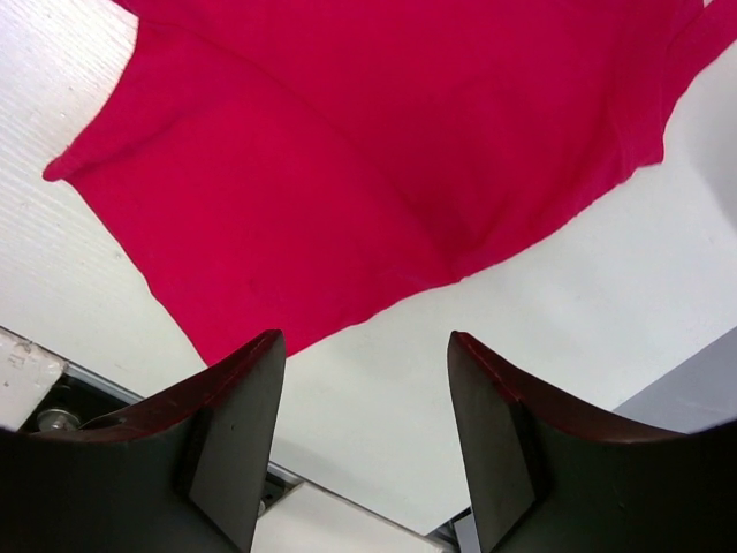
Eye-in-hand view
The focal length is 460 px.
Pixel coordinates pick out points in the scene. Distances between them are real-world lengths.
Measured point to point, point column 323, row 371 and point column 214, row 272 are 4 in apart.
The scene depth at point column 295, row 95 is 9 in.
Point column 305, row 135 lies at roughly 9 in from the camera.
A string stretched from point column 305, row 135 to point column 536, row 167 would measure 5 in.
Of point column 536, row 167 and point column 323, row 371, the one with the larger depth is point column 323, row 371.
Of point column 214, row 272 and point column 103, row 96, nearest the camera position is point column 103, row 96.
